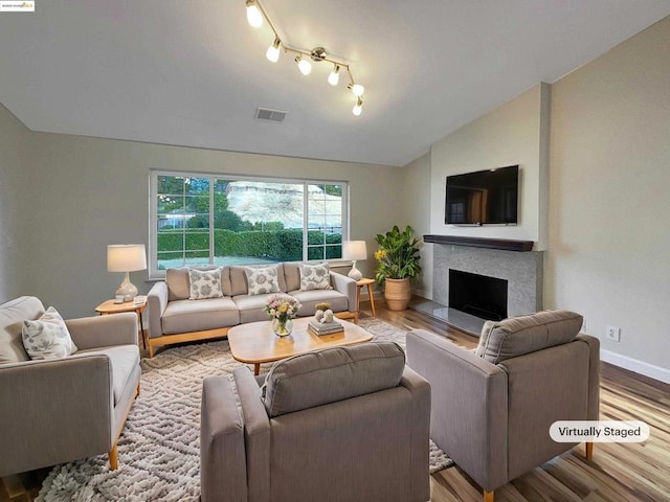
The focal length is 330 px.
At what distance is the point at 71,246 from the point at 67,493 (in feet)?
10.5

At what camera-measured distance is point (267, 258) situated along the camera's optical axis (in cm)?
518

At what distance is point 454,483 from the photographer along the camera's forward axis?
1.74 meters

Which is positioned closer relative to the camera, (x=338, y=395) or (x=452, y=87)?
(x=338, y=395)

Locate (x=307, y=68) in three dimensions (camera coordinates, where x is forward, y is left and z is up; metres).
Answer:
(2.95, 0.25, 1.63)

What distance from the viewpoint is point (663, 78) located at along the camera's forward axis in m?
2.82

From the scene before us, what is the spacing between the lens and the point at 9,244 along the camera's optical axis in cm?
339

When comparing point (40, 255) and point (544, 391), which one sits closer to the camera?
point (544, 391)

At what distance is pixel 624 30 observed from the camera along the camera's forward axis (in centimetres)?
293

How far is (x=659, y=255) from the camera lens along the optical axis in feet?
9.43

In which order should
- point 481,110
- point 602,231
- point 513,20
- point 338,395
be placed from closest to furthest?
point 338,395 → point 513,20 → point 602,231 → point 481,110

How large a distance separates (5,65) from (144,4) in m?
1.48

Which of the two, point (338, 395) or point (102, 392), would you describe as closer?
point (338, 395)

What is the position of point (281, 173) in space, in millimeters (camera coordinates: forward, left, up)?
(5078, 825, 1194)

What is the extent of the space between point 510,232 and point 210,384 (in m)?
3.77

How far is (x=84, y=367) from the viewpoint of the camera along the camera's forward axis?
1.67 meters

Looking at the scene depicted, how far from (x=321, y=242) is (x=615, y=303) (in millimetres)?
3814

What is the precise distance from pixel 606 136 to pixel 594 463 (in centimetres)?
290

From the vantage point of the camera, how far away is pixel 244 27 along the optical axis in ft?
8.86

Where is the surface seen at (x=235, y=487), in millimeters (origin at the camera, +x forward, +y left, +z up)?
(1087, 328, -777)

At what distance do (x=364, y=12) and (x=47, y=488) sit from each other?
362 cm

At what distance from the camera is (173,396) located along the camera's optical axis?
2617 millimetres

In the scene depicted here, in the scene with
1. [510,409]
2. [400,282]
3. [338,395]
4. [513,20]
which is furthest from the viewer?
[400,282]
